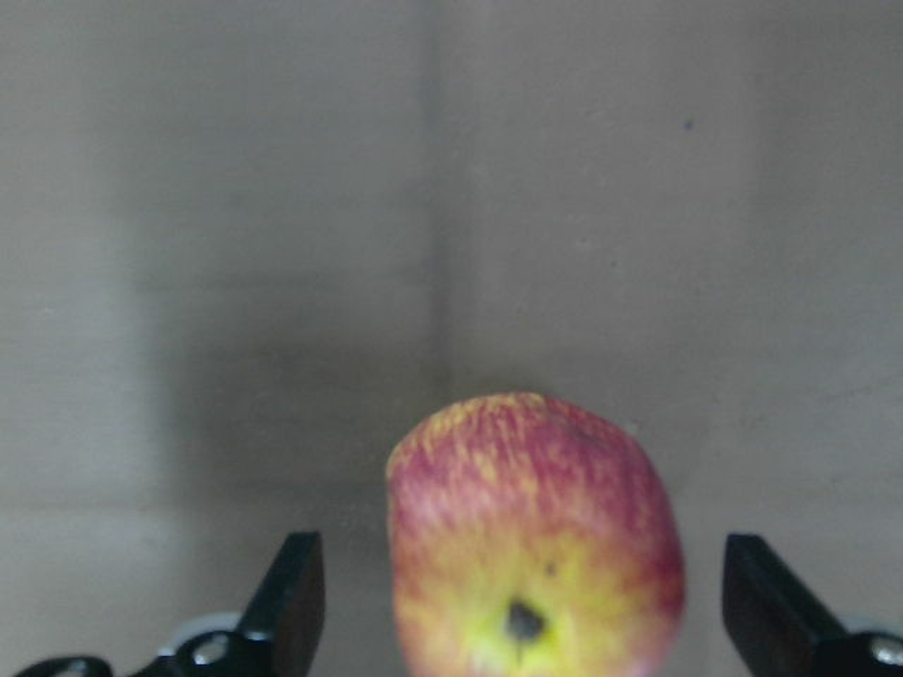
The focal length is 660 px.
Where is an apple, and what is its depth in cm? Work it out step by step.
Location: (538, 563)
Edge pixels: (390, 534), (676, 534)
Span in the image = 676 - 390 = 286 px
Physical span: about 5.7 cm
Distance from the camera = focal length * physical span / span in the image = 660 * 5.7 / 286 = 13.2 cm
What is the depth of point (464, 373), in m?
0.17
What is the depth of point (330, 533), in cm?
18.6
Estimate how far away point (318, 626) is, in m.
0.13
